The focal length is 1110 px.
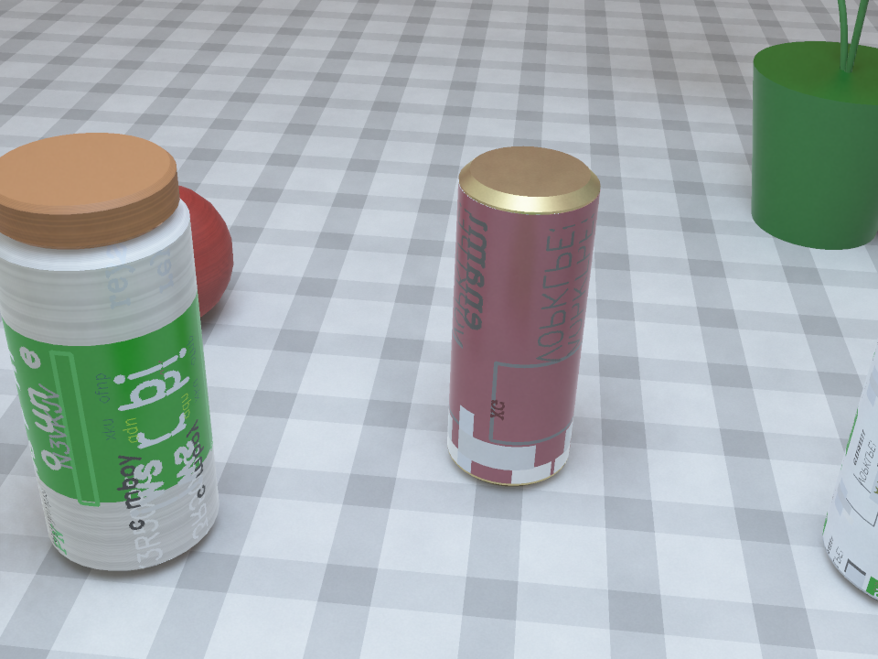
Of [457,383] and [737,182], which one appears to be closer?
[457,383]

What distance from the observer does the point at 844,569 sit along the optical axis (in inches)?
16.50

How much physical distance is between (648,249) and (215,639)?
36.0cm

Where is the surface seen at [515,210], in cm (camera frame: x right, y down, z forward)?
(2.7, -4.2, 39.2)

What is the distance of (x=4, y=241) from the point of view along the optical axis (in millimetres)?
348

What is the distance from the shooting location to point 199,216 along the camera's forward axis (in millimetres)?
530

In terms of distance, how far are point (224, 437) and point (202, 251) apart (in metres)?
0.095

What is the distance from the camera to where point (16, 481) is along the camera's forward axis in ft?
1.502

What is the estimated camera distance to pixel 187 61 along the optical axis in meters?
0.892

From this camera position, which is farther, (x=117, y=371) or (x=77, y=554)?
(x=77, y=554)

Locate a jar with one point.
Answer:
[107, 347]

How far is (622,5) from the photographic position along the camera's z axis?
41.80 inches

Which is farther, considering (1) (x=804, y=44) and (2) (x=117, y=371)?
(1) (x=804, y=44)

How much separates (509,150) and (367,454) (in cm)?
14.6

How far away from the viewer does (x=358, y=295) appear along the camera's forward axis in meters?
0.592

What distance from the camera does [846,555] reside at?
41.7 cm

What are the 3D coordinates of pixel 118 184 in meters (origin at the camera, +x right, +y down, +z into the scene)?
(-0.101, -0.045, 0.347)

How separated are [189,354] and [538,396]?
137 mm
